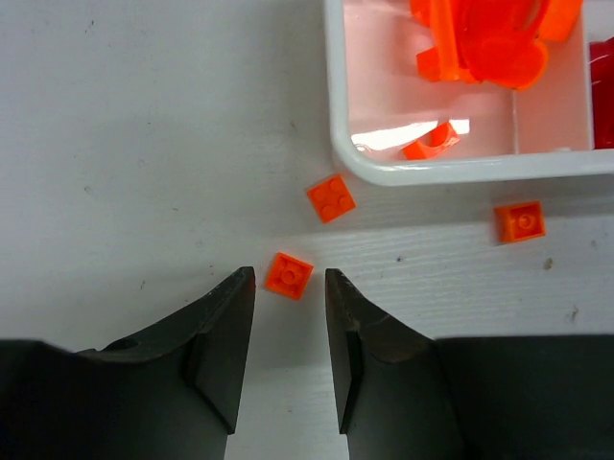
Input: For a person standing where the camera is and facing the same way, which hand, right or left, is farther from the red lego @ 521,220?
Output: left
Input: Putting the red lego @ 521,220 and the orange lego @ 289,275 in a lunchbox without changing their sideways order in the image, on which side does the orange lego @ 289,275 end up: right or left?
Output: left
